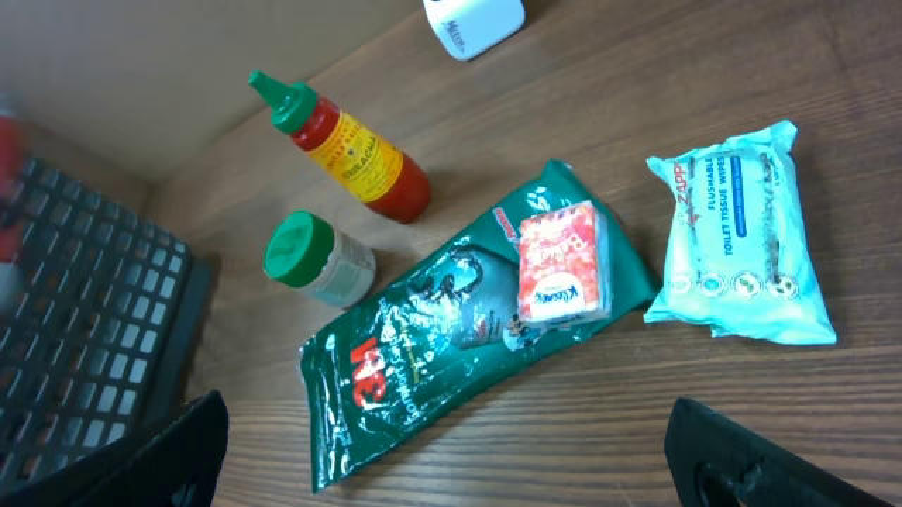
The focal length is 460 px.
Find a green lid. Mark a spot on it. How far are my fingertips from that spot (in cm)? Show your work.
Where the fingertips would meet: at (445, 420), depth ≈ 9.5 cm
Green lid: at (302, 241), depth ≈ 38.3 cm
Ahead = object depth - fingertip depth = 38.3 - 9.5 = 28.8 cm
Right of the fingertips ≈ -12.1 cm
Down from the fingertips ≈ -4.4 cm
Straight-line distance = √(ahead² + right² + down²) = √(28.8² + (-12.1)² + (-4.4)²) = 31.5 cm
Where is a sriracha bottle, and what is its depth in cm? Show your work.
Position in the image: (374, 169)
Edges: (251, 75), (423, 209)
Apparent size = √((423 - 251)² + (209 - 75)²) = 218 px
Actual size ≈ 18.0 cm
Distance from the camera = focal length × actual size / apparent size = 460 × 18.0 / 218 = 38.0 cm
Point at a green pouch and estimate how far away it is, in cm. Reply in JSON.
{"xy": [430, 342], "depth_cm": 34.9}
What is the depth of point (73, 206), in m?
0.51
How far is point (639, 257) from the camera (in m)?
0.30
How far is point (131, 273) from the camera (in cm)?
54.5
